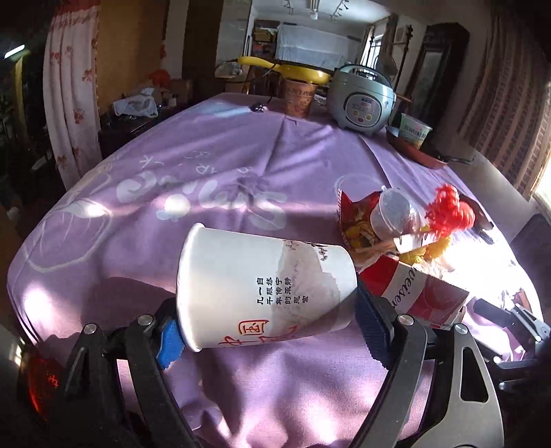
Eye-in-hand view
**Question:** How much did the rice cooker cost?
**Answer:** Can't tell from the photo.

**Question:** Work out which of point x=343, y=57 and the white paper cup at x=261, y=286 is closer to the camera.
**Answer:** white paper cup at x=261, y=286

**Question:** Estimate depth: point x=335, y=259. Report lengths in inches. Leave out the unit.
**Answer:** 4.2

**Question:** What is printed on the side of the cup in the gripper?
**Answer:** It has small dark vertical lines of Chinese characters with larger red markings below them.

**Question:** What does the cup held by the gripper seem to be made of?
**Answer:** It seems to be made of paper.

**Question:** Point x=129, y=220 vs point x=209, y=352: how much deeper into the scene is the first, in inches? Leave out the unit.
**Answer:** 3.3

**Question:** Let me check the distance from point x=209, y=352 to the white paper cup at x=261, y=286. Report lengths in inches. Leave out the unit.
**Answer:** 2.8

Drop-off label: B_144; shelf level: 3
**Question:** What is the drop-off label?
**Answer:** The drop-off label is B_144.

